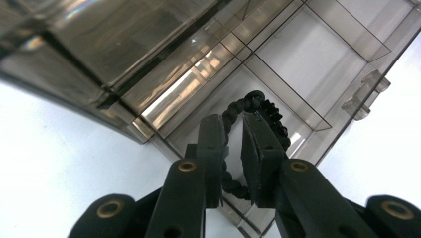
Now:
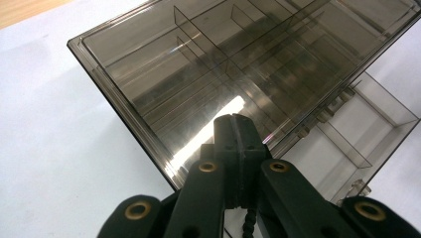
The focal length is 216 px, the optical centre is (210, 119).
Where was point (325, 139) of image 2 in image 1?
[322, 28]
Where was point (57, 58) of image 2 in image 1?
out of view
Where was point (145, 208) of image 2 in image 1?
on the gripper
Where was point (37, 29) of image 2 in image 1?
out of view
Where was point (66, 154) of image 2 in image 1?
out of view
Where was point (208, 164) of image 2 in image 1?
on the gripper
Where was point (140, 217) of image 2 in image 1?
on the gripper
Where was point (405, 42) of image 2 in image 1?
out of view
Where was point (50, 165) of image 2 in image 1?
out of view
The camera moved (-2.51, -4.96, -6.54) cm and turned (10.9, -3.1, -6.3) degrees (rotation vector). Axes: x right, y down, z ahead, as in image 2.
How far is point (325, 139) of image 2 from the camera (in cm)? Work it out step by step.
Match in image 1: (322, 28)
Lens distortion: small
With the camera's turn undone = (322, 28) rotated by (-10.9, 3.1, 6.3) degrees = (338, 84)
Shift in y = 84 - 139 = -55 px
Pixels from centre = 84 - 119 = -35 px
Depth = (focal length * move down - pixels from centre * move ahead) / shift = (216 * (-4.96) - (-35) * (-6.54)) / (-55) = (-1071.36 - 228.9) / (-55) = -1300.26 / (-55) = 23.6 cm
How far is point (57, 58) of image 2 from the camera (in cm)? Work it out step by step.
Match in image 1: out of view, so can't triangulate
Estimated depth ≈ 24.1 cm
